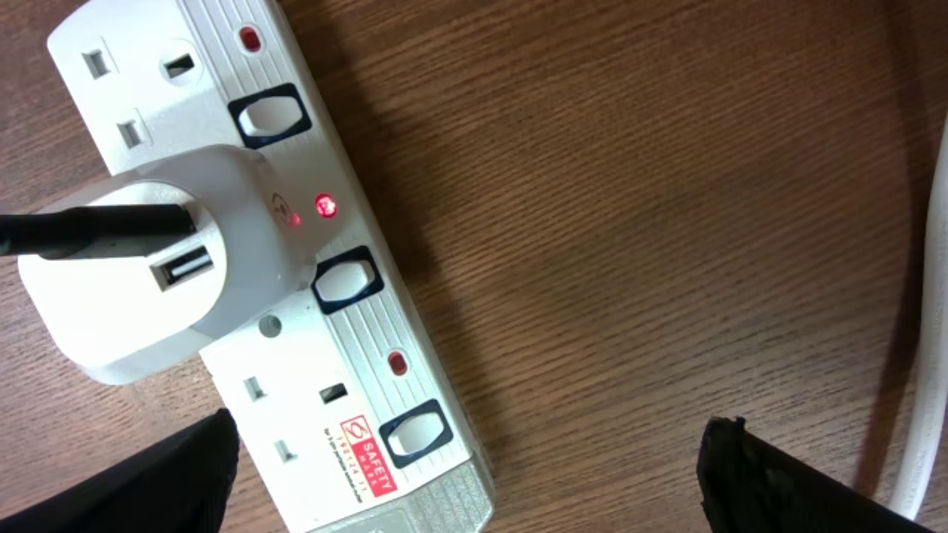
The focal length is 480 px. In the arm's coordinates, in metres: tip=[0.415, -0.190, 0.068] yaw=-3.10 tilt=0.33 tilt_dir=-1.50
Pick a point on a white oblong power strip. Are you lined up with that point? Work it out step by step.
White oblong power strip: at (378, 333)
Spot straight below the gripper: (472, 342)
Error right in the picture ≈ -0.030 m
Error up in the picture ≈ 0.008 m
Picture right, in the arm's axes = (cos(yaw), sin(yaw)) = (cos(-3.10), sin(-3.10)) = (-0.999, -0.042)
Picture up, in the arm's axes = (-sin(yaw), cos(yaw)) = (0.042, -0.999)
Move = error right × picture right + error up × picture up = -0.030 × (-0.999, -0.042) + 0.008 × (0.042, -0.999) = (0.030, -0.007) m
New position = tip + move = (0.415, -0.190) + (0.030, -0.007) = (0.445, -0.197) m
Distance to move = √(0.030² + (-0.007)²) = 0.031 m
Lined up (within 0.02 m)? 0.031 ≥ 0.02, so no
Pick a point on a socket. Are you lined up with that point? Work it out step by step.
Socket: at (298, 400)
Spot straight below the gripper: (472, 342)
Error right in the picture ≈ -0.055 m
Error up in the picture ≈ -0.013 m
Picture right, in the arm's axes = (cos(yaw), sin(yaw)) = (cos(-3.10), sin(-3.10)) = (-0.999, -0.042)
Picture up, in the arm's axes = (-sin(yaw), cos(yaw)) = (0.042, -0.999)
Move = error right × picture right + error up × picture up = -0.055 × (-0.999, -0.042) + (-0.013) × (0.042, -0.999) = (0.054, 0.015) m
New position = tip + move = (0.415, -0.190) + (0.054, 0.015) = (0.469, -0.175) m
Distance to move = √(0.054² + 0.015²) = 0.056 m
Lined up (within 0.02 m)? 0.056 ≥ 0.02, so no
